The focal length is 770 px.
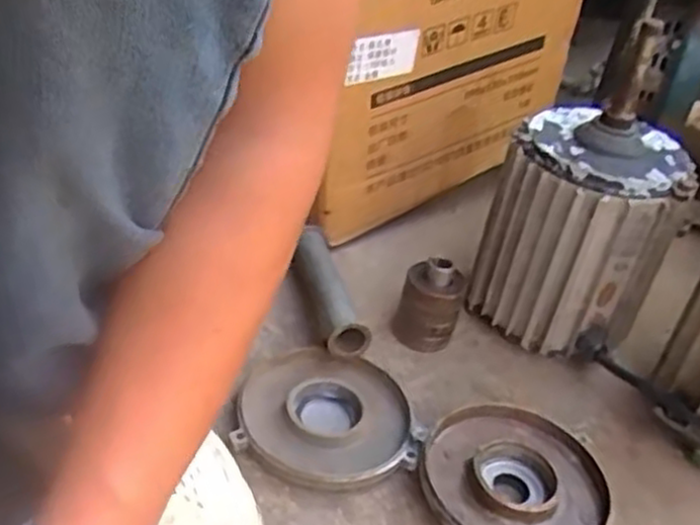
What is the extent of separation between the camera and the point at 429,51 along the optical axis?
2.312 feet

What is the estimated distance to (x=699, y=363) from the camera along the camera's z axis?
59.6cm

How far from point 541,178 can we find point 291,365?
24.6 cm

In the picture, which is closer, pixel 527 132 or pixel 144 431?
pixel 144 431

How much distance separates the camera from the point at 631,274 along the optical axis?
639mm

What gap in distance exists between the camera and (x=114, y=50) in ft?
0.650

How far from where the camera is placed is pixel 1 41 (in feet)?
0.611

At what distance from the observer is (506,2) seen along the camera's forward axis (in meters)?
0.728

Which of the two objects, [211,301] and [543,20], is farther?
[543,20]

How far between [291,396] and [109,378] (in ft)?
0.825

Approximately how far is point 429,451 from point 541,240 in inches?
7.82

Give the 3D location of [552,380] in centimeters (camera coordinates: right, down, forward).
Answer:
(17.2, 10.1, 66.6)

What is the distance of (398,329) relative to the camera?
67.6cm

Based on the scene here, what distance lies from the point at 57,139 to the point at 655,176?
0.502m

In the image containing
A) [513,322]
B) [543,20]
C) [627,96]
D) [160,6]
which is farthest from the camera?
[543,20]

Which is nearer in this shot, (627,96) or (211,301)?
(211,301)

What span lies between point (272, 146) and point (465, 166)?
0.549 m

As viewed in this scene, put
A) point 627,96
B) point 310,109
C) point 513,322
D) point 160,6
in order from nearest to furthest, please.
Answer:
point 160,6, point 310,109, point 627,96, point 513,322

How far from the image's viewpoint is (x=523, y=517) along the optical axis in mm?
513

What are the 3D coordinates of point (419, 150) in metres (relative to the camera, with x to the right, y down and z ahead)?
(0.069, -0.112, 0.769)

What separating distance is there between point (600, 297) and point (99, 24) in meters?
0.538

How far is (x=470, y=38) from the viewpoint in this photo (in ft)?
2.401

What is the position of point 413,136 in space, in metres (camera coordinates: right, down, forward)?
(0.061, -0.123, 0.749)
